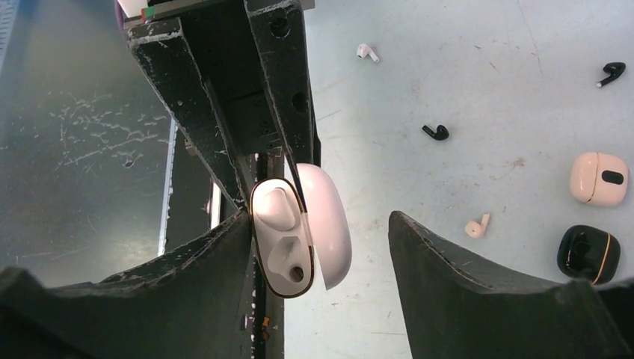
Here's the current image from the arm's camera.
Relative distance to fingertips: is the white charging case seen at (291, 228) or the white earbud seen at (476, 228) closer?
white charging case
